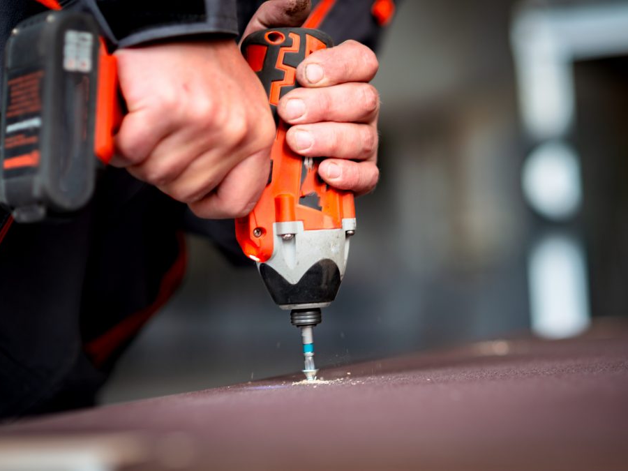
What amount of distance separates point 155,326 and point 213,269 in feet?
3.45

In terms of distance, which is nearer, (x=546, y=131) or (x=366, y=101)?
(x=366, y=101)

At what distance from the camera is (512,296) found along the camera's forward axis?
20.1ft

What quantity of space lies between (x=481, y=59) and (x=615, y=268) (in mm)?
2358

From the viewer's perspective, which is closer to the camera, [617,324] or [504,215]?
[617,324]

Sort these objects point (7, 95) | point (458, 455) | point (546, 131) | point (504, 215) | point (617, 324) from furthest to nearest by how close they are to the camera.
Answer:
point (504, 215)
point (546, 131)
point (617, 324)
point (7, 95)
point (458, 455)

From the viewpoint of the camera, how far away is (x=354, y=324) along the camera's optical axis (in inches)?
296

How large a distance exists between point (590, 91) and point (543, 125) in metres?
1.25

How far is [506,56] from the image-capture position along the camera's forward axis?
21.3 feet

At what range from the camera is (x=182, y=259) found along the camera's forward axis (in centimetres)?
167

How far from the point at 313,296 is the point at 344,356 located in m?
0.39

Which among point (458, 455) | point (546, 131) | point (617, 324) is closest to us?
point (458, 455)

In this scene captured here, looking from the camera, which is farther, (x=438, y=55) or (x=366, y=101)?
(x=438, y=55)

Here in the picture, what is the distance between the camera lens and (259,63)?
104 cm

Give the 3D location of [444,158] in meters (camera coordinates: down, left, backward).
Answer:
(-0.82, -1.39, -7.32)

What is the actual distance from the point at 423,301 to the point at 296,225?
6.46m

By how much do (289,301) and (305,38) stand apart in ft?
1.32

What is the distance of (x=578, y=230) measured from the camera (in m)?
5.26

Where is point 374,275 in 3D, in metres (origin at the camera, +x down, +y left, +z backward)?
(0.46, -0.68, -7.83)

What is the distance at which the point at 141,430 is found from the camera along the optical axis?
1.84 ft

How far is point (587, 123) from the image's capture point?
5.90m

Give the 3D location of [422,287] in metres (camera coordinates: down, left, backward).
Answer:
(0.56, -1.16, -7.40)

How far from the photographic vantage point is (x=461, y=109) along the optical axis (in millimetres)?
7114
